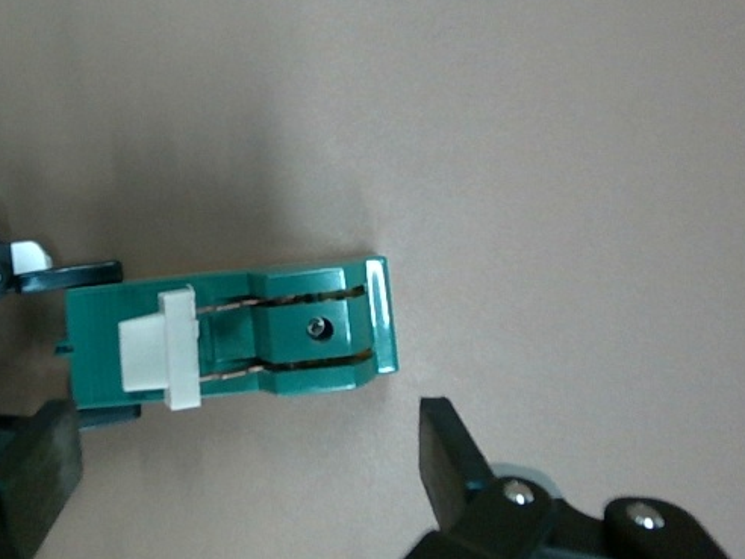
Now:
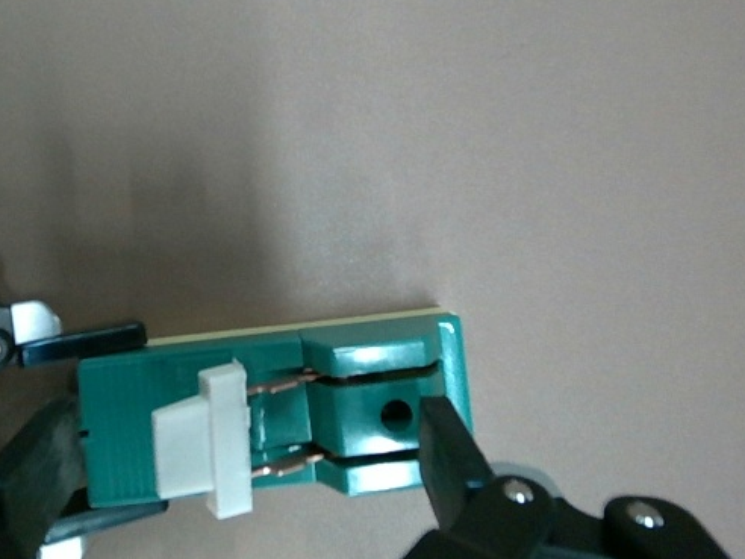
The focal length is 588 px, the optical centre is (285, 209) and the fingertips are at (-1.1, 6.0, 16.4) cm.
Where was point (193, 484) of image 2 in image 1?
[152, 381]
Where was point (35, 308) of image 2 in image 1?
[31, 246]
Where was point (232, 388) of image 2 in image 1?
[183, 304]
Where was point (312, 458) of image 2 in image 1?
[254, 368]
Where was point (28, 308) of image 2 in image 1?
[24, 246]
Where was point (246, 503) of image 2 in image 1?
[195, 400]
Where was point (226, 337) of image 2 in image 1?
[190, 275]
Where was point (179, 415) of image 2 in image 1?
[140, 325]
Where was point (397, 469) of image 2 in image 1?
[322, 374]
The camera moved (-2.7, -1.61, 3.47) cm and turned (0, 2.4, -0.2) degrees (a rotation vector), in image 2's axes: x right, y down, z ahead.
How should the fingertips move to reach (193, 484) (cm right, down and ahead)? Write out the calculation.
In image 1: (152, 381)
Lens distortion: small
Without the rotation = (152, 381) rotated by (0, -2.4, 0.2) degrees = (125, 382)
Parallax in y = 382 - 484 = -102 px
Pixels from centre = 382 - 209 = 173 px
Depth = (focal length * move down - pixels from centre * move ahead) / parallax = (588 * (-1.61) - 173 * 3.47) / (-102) = (-946.68 - 600.31) / (-102) = -1546.99 / (-102) = 15.2 cm
Right of the camera = (x - centre x) * depth / focal length = (193 - 285) * 15.2 / 588 = -2.4 cm
Down from the camera = (y - centre y) * depth / focal length = (484 - 209) * 15.2 / 588 = 7.1 cm
Offset = (right, down, depth) - fingertips = (-2.4, 7.1, 15.2) - (-1.1, 6.0, 16.4) = (-1.3, 1.1, -1.2) cm
Is that point where the fingertips would close? maybe
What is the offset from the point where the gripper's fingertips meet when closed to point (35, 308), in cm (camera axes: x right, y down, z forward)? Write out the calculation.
In image 1: (31, 246)
Lens distortion: small
Without the rotation = (31, 246) rotated by (0, -2.4, 0.2) degrees = (1, 246)
Parallax in y = 246 - 308 = -62 px
Pixels from centre = 246 - 209 = 37 px
Depth = (focal length * move down - pixels from centre * move ahead) / parallax = (588 * (-1.61) - 37 * 3.47) / (-62) = (-946.68 - 128.39) / (-62) = -1075.07 / (-62) = 17.3 cm
Right of the camera = (x - centre x) * depth / focal length = (35 - 285) * 17.3 / 588 = -7.4 cm
Down from the camera = (y - centre y) * depth / focal length = (308 - 209) * 17.3 / 588 = 2.9 cm
Offset = (right, down, depth) - fingertips = (-7.4, 2.9, 17.3) - (-1.1, 6.0, 16.4) = (-6.3, -3.1, 0.9) cm
Is that point where the fingertips would close? no
